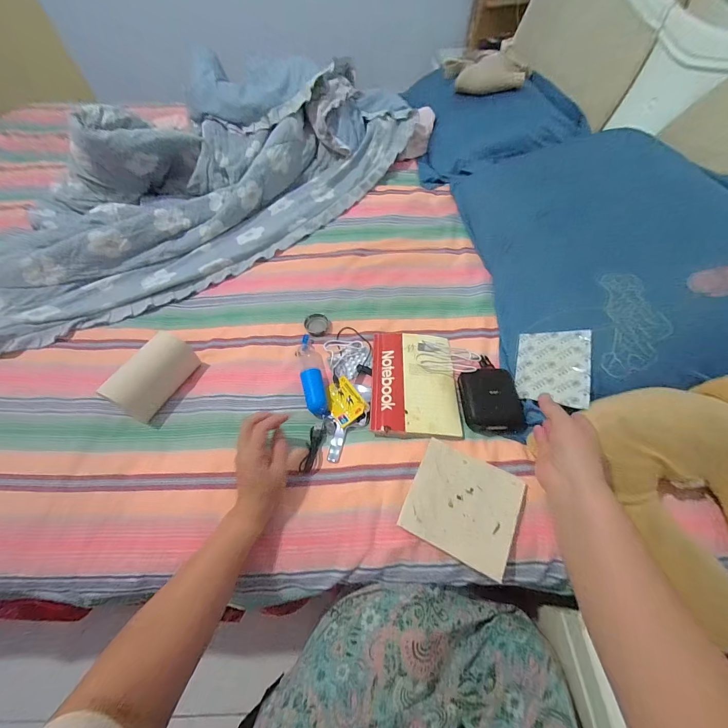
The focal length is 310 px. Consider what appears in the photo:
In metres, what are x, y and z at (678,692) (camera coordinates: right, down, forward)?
(0.210, 0.219, 0.209)

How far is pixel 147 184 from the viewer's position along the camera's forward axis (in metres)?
0.791

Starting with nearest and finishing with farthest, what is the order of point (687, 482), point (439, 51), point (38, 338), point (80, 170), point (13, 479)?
point (687, 482) → point (13, 479) → point (38, 338) → point (80, 170) → point (439, 51)

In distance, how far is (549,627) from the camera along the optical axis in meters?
0.464

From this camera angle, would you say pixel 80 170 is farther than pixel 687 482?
Yes

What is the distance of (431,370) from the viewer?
1.761 ft

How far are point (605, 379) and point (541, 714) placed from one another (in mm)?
417

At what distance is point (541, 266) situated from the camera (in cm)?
59.7

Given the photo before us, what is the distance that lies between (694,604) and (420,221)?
0.804 m

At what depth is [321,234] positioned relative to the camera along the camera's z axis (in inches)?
30.13

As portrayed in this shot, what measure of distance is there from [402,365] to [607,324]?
0.313m

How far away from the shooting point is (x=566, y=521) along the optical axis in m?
0.297

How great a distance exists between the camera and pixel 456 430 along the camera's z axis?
18.77 inches

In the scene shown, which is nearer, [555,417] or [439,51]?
[555,417]

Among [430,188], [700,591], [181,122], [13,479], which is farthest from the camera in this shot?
[181,122]

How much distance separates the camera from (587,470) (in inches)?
11.83

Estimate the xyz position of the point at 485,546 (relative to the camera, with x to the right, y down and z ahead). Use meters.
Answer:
(0.154, 0.232, 0.399)

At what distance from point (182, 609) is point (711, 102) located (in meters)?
1.179

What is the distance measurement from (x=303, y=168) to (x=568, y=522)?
952 millimetres

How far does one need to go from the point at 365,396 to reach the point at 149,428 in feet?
1.151

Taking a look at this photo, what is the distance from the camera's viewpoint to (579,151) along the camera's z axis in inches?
29.40

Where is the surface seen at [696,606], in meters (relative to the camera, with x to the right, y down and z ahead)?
(0.361, 0.264, 0.341)

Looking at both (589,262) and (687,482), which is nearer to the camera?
(687,482)
